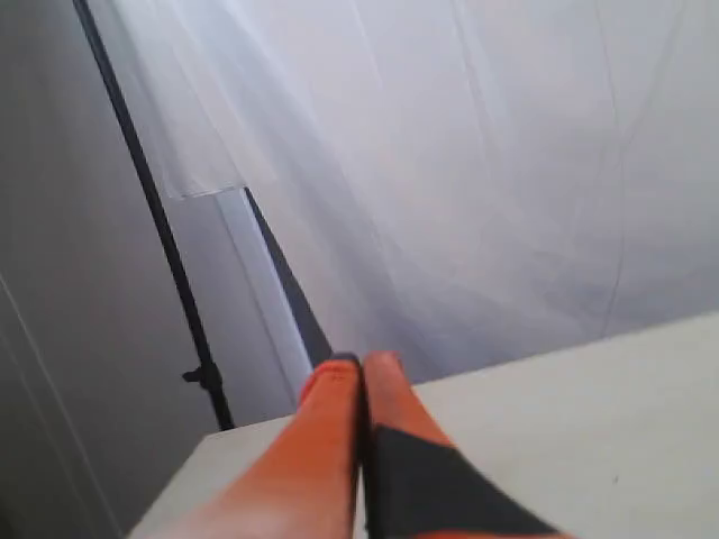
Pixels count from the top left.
Compute the depth of the dark pole at (160, 215) in camera coordinates. Use centimetres. Reply in plain English. Approximately 86.1 cm.
Checking: how far is the dark pole at (160, 215) from the surface at (257, 343)? Use centimetres. Reply in plain English. I get 40.9 cm.
how far is it the surface at (617, 502) to the surface at (499, 85)
Use centimetres. Reply in plain English. Best guess: 50.5 cm.
